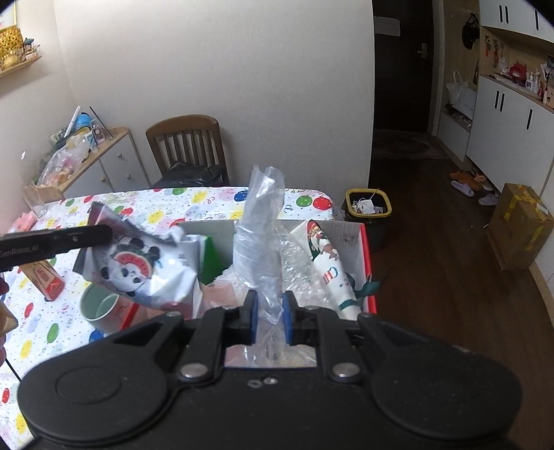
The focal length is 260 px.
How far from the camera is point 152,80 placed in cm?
100.5

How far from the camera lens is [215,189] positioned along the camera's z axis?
2.045 ft

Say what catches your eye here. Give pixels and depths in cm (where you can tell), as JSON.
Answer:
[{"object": "yellow-rimmed bin", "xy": [368, 204], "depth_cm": 126.8}, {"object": "crumpled clear plastic bag", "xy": [260, 235]}, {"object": "pale green cup", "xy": [100, 307], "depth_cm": 36.2}, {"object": "panda-print foil pouch", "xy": [138, 270], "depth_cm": 19.2}, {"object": "white printed roll", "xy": [329, 273], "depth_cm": 25.7}, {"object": "brown bottle", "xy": [45, 280]}]

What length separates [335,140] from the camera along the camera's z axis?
1.181 meters

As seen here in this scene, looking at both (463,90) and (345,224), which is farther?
(463,90)

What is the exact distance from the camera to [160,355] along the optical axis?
2.50 inches

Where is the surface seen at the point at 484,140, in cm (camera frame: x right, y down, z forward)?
(172.8, -78.7, 145.2)

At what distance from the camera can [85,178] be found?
35.54 inches

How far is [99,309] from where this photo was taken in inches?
14.17

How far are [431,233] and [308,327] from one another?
5.414ft

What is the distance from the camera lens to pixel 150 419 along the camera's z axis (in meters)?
0.037

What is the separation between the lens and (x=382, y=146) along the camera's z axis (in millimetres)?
2264

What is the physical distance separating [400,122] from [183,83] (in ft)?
7.740

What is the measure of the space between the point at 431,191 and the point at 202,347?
6.933ft

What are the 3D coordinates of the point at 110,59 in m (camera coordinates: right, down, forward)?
(-0.833, -0.915, 0.894)

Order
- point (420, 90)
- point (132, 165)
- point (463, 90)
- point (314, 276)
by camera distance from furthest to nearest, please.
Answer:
point (420, 90) > point (463, 90) > point (132, 165) > point (314, 276)

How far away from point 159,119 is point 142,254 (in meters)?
1.245

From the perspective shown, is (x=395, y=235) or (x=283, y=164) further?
(x=395, y=235)
